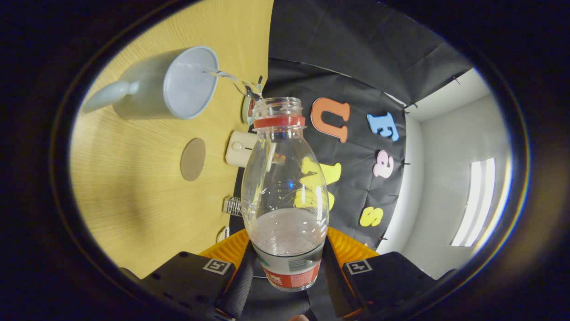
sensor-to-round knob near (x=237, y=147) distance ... 46.9 cm
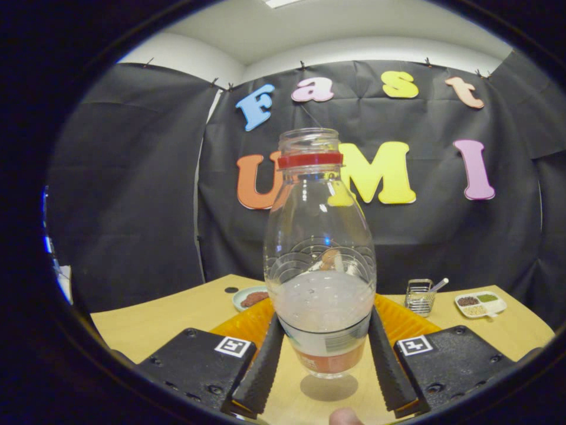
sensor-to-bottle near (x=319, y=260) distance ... 8.3 cm
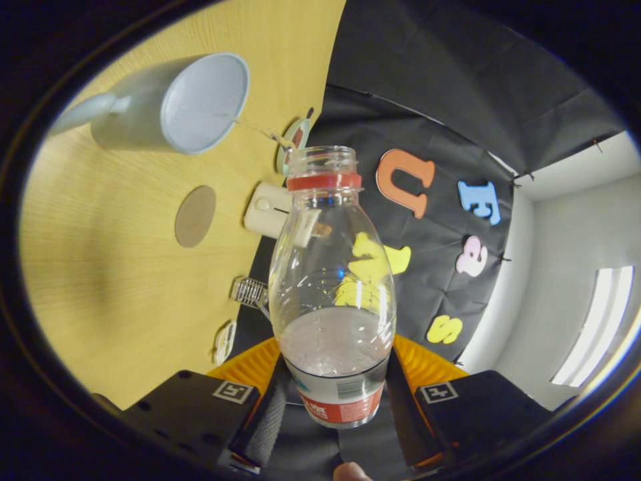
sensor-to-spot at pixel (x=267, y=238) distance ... 81.2 cm
